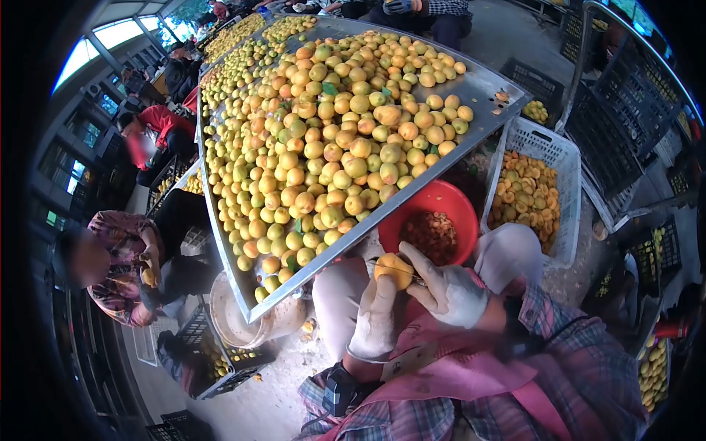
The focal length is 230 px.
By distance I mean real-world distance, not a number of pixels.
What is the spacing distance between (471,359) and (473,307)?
73 millimetres

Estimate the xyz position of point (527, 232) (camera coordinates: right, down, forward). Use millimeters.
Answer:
(337, 22, 404)

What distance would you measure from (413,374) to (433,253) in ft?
1.845

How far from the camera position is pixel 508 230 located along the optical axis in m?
0.430

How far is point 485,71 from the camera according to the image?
577mm

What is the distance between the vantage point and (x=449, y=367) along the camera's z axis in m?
0.230

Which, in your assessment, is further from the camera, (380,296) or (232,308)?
(232,308)

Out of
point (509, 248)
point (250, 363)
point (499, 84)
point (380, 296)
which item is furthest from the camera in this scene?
point (250, 363)

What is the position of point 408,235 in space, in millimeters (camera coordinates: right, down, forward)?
(142, 51, 849)

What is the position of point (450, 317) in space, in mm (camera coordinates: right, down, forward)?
(105, 126, 267)

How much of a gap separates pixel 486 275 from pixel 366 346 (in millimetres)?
338

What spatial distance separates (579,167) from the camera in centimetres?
55.5

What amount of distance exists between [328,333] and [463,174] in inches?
32.32

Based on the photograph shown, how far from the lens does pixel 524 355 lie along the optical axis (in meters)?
0.214

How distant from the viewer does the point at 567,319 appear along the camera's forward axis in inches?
8.67

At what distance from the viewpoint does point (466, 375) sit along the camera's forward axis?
20.5 centimetres

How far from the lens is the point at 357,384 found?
0.787ft

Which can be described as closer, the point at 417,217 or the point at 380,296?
the point at 380,296

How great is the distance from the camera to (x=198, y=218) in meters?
1.025

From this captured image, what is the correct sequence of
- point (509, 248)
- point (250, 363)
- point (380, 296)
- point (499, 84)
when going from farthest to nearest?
1. point (250, 363)
2. point (499, 84)
3. point (509, 248)
4. point (380, 296)

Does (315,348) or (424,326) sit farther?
(315,348)

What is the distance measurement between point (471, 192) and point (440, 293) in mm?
811

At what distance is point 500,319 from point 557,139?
2.712 feet
